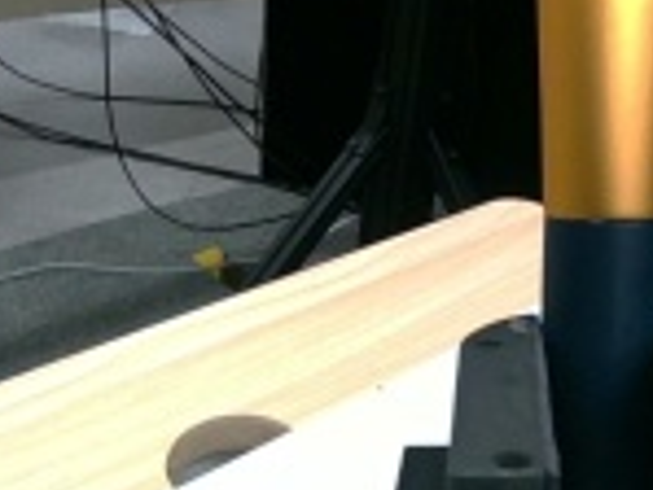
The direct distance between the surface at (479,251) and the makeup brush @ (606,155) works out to 393 mm.
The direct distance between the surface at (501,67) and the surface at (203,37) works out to 1113 mm.
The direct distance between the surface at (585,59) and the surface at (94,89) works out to 2138 mm.
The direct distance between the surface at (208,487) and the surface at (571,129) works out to 244 mm.
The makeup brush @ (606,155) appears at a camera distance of 84 mm.
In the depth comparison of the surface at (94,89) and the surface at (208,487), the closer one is the surface at (208,487).
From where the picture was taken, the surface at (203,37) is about 2247 mm away.
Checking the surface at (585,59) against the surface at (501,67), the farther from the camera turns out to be the surface at (501,67).
